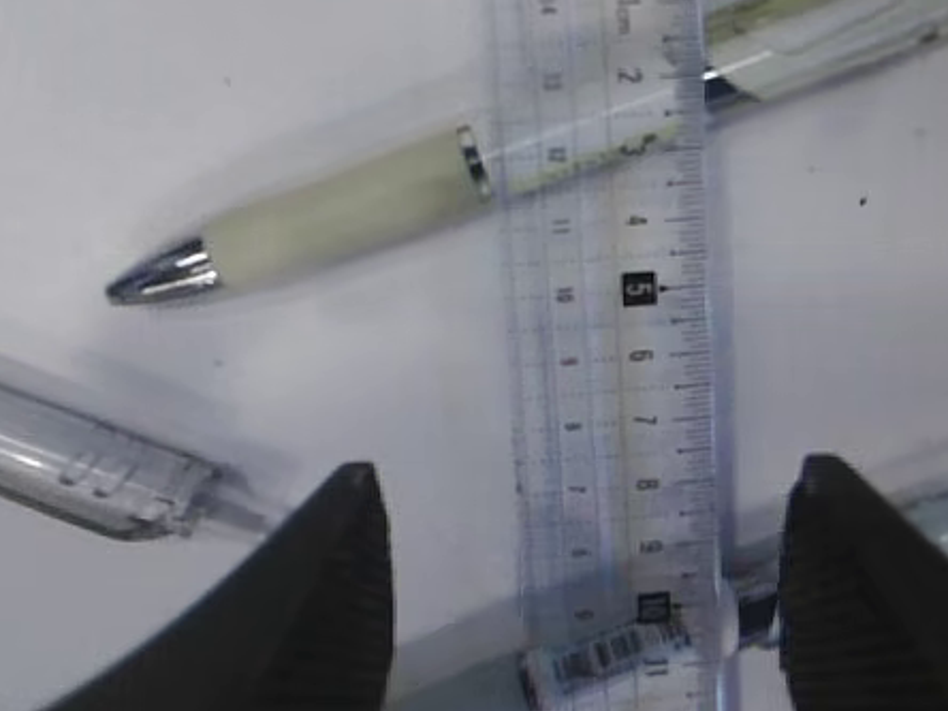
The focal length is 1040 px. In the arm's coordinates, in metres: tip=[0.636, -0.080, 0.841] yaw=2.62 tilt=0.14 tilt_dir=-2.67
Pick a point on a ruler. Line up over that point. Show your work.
Ruler: at (615, 334)
Going straight down, the gripper lands at: (556, 348)
Offset right in the picture ≈ 0.009 m
Offset up in the picture ≈ 0.002 m
Picture right, in the arm's axes = (cos(yaw), sin(yaw)) = (cos(2.62), sin(2.62)) = (-0.867, 0.498)
Picture up, in the arm's axes = (-sin(yaw), cos(yaw)) = (-0.498, -0.867)
Move = offset right · picture right + offset up · picture up = 0.009 · (-0.867, 0.498) + 0.002 · (-0.498, -0.867) = (-0.009, 0.003) m
New position = tip + move = (0.636, -0.080) + (-0.009, 0.003) = (0.627, -0.077) m
Distance to move = √((-0.009)² + 0.003²) = 0.009 m
Lined up already (within 0.02 m)? 0.009 < 0.02, so yes
